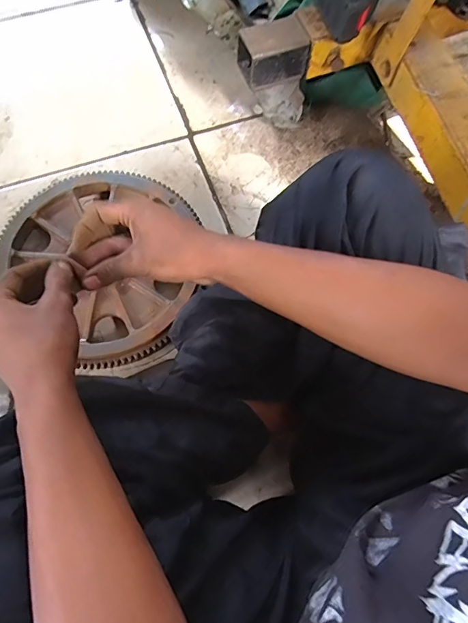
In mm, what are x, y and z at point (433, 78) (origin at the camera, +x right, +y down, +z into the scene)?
(288, -336, 615)

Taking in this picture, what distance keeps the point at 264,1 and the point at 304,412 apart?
34.11 inches

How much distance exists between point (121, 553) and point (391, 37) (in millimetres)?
753

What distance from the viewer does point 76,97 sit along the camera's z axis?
794 mm

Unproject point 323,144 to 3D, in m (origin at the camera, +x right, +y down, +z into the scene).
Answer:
(0.165, -0.309, 0.784)

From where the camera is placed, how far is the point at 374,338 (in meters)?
0.37

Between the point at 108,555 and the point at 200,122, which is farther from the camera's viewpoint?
the point at 200,122

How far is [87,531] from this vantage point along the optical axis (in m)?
0.27

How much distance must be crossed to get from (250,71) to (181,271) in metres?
0.45

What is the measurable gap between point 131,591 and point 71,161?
0.69 meters

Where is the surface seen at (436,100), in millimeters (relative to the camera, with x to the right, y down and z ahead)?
(287, -299, 602)

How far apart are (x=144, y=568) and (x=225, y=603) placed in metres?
0.13

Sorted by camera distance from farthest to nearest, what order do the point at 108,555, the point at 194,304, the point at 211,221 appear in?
1. the point at 211,221
2. the point at 194,304
3. the point at 108,555

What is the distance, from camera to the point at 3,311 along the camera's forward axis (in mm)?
328

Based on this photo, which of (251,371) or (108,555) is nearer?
(108,555)

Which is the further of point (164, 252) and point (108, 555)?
point (164, 252)

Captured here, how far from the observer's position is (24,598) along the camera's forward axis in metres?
0.26

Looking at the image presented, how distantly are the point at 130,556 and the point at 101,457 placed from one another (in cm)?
7.2

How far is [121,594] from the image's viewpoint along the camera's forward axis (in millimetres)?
256

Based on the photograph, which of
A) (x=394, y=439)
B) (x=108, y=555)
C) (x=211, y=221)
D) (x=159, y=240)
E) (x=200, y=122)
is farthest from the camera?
(x=200, y=122)

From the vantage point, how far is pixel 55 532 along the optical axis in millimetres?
269

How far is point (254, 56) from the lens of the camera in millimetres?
639

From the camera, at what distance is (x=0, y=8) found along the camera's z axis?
0.90m
